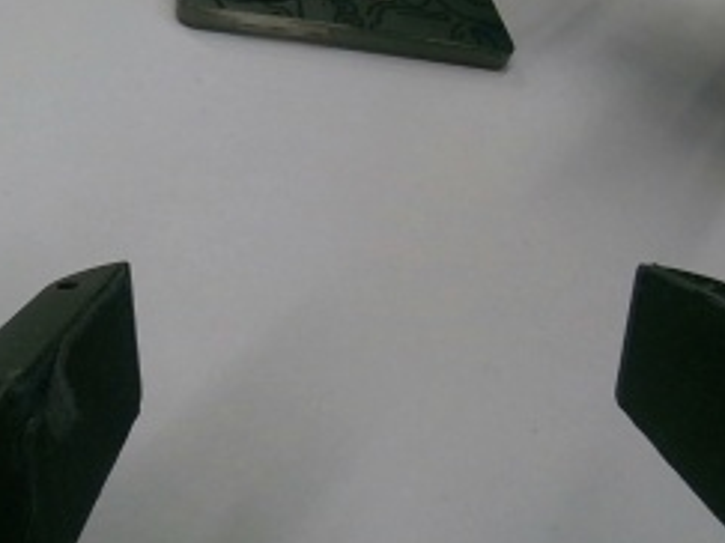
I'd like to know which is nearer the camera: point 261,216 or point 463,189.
For point 261,216 versus point 463,189, closer to the camera is point 261,216.
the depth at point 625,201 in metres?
Relative to the camera, point 625,201 sits at a depth of 0.290 m.
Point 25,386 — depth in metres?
In camera coordinates, point 25,386 has a depth of 0.063 m.
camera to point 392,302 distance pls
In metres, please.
The distance from the camera to point 392,302 is 0.218 m.
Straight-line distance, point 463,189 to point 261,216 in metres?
Measured in 3D, the distance from point 463,189 to point 261,216 is 0.087 m.
